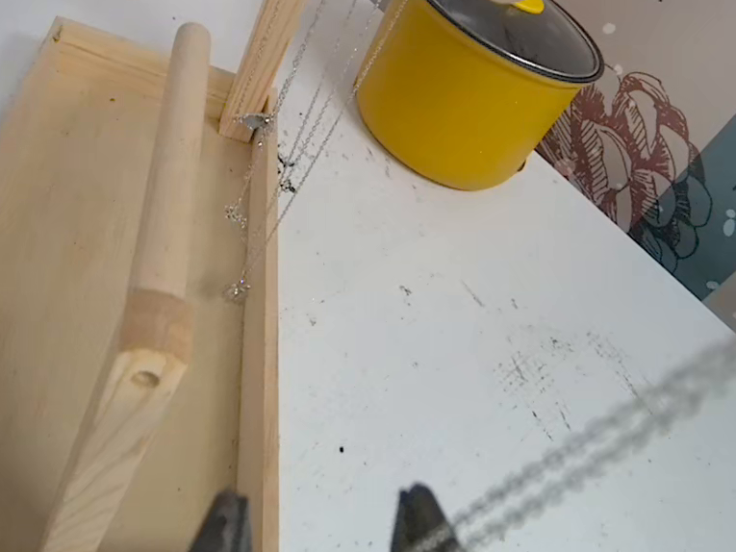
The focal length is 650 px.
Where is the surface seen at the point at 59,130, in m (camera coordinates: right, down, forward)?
(-0.187, -0.082, 0.370)

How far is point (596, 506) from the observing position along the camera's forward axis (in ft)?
1.299

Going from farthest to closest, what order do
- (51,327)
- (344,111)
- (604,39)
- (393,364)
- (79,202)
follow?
(604,39) → (344,111) → (393,364) → (79,202) → (51,327)

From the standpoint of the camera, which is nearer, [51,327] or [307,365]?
[51,327]

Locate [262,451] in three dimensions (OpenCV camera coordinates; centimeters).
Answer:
(-4.4, 6.4, 27.8)

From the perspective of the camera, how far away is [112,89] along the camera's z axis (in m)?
0.406

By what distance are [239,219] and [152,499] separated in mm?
165

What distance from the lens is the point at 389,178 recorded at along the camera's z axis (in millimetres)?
498

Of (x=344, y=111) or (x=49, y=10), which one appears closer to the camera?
(x=49, y=10)

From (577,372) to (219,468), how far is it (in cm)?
25.6

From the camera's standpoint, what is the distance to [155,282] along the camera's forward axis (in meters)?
0.159

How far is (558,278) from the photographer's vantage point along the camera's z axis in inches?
20.26

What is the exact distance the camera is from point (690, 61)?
57.3 cm

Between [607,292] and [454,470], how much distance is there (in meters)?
0.234

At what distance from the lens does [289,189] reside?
437mm

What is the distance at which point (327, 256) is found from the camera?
41.7 centimetres

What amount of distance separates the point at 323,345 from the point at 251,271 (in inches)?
2.20

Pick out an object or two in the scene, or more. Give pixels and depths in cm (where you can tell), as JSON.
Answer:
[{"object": "necklace", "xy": [600, 437]}, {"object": "jewelry display stand", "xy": [18, 302], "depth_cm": 30.1}]
